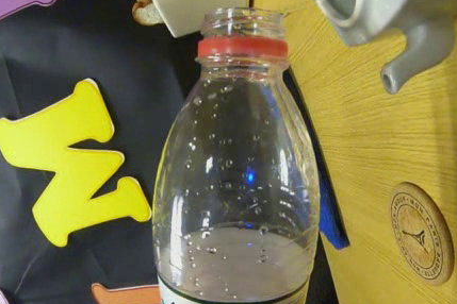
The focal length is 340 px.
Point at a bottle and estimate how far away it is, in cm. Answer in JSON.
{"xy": [234, 193], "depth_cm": 9.5}
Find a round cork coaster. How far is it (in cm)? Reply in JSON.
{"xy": [434, 243], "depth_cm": 28.2}
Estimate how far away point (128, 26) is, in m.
0.564
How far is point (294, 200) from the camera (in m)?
0.101
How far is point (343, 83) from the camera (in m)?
0.362
